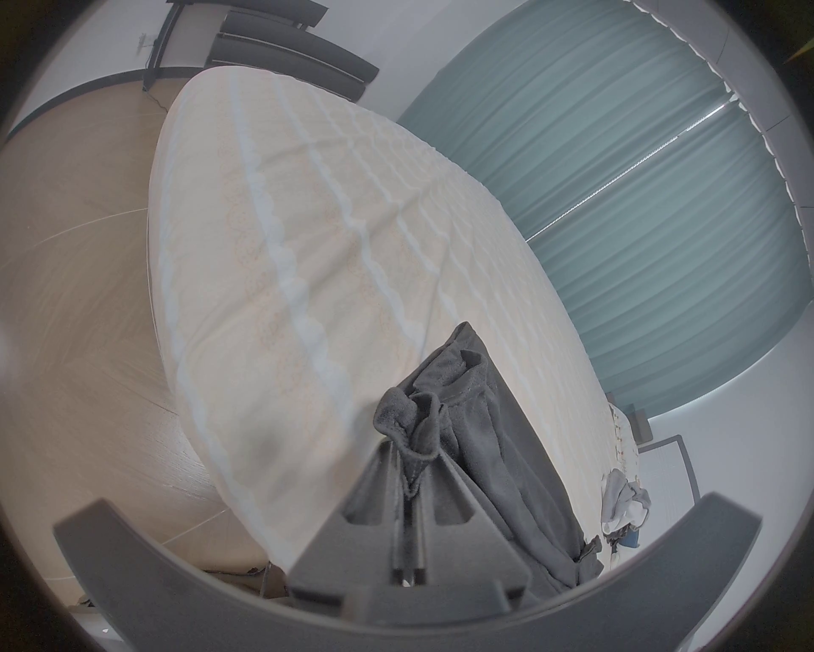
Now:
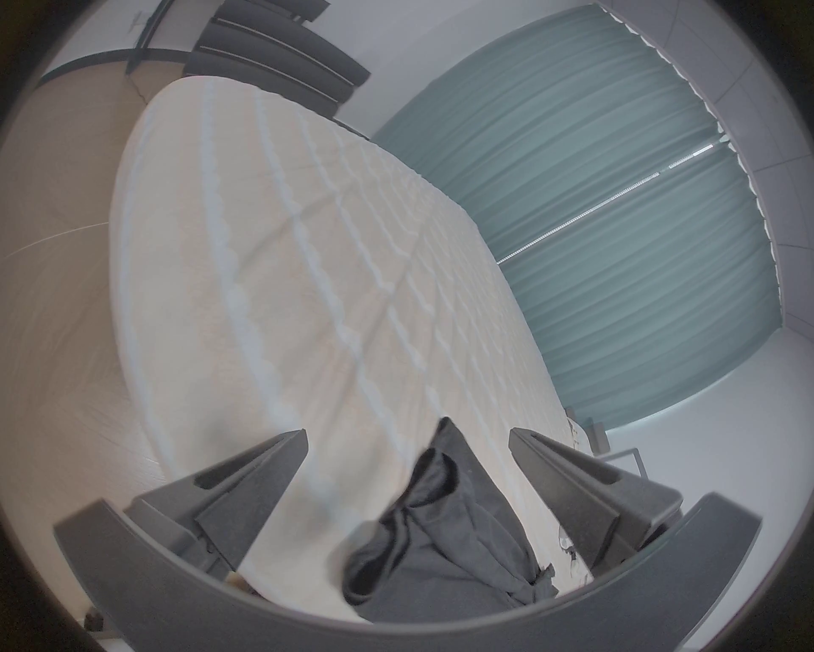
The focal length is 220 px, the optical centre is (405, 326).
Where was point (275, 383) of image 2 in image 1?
[278, 232]
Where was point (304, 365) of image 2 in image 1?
[308, 228]
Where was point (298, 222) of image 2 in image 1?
[313, 148]
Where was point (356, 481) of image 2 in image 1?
[349, 341]
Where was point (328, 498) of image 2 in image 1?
[311, 346]
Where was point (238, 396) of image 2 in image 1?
[241, 232]
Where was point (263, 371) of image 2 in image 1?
[269, 221]
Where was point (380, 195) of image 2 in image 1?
[391, 150]
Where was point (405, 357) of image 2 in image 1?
[416, 259]
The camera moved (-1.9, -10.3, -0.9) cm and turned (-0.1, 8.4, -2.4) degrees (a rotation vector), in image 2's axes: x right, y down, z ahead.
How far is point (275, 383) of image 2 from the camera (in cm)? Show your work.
Same point in image 1: (278, 232)
Lens distortion: too large to triangulate
Depth by eye: about 12.3 cm
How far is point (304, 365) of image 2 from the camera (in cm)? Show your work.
Same point in image 1: (308, 228)
Lens distortion: too large to triangulate
Depth by eye: about 14.3 cm
